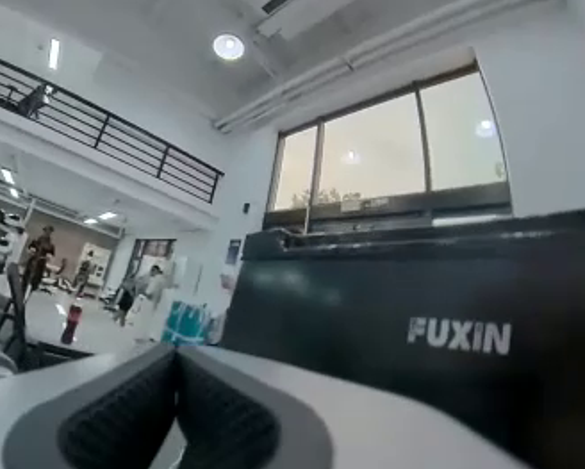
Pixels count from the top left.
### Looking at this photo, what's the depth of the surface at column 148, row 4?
379.8 centimeters

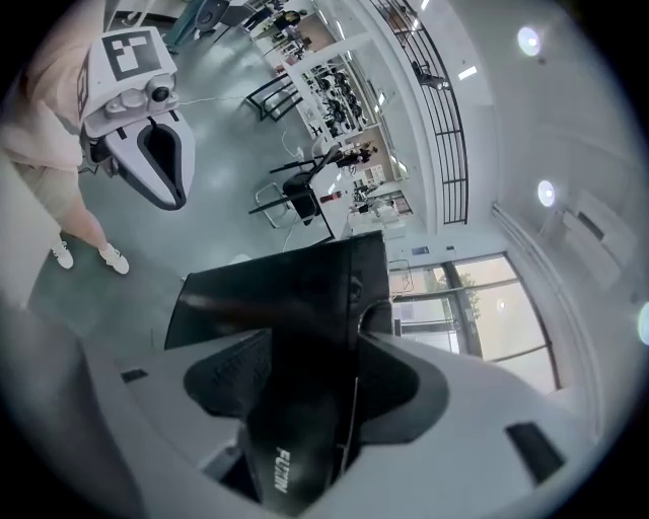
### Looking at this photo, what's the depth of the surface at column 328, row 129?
362.6 centimeters

